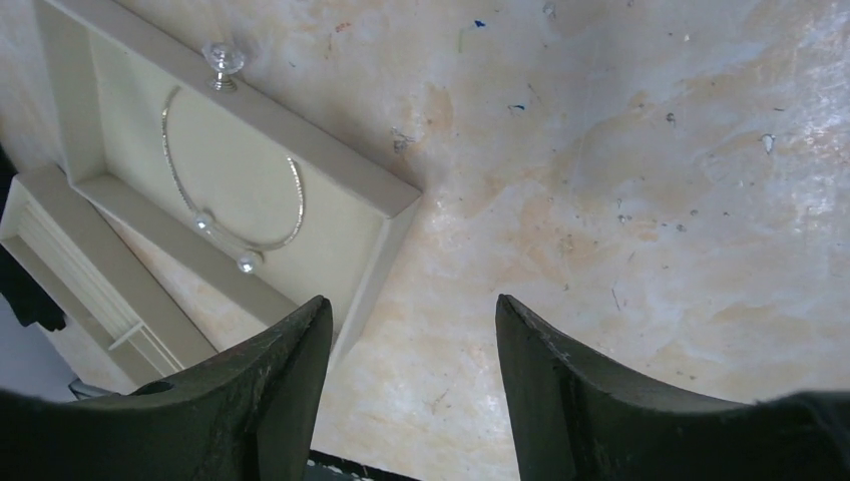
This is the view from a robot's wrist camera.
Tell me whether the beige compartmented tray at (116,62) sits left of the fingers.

yes

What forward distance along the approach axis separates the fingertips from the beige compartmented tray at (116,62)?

16.9 cm

